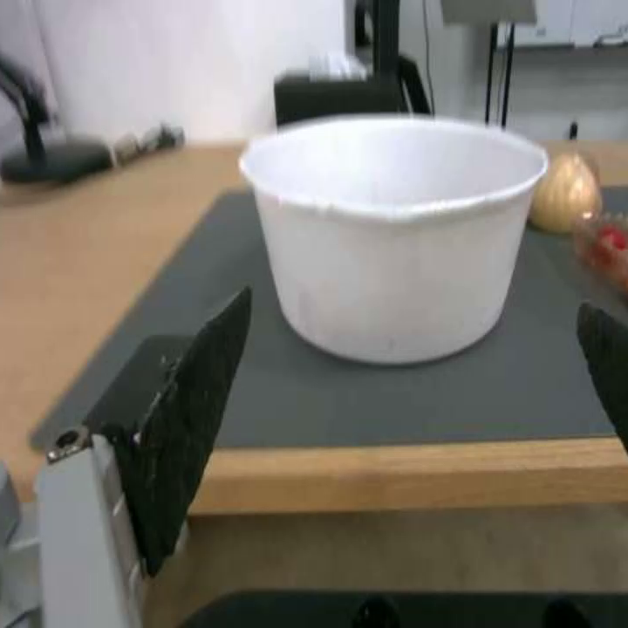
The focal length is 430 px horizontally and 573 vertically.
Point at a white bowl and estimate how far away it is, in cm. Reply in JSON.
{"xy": [394, 235], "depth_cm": 25.0}
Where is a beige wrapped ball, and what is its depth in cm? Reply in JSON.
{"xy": [565, 192], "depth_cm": 45.2}
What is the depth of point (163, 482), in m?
0.085
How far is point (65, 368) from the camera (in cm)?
30.7
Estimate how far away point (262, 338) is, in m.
0.332
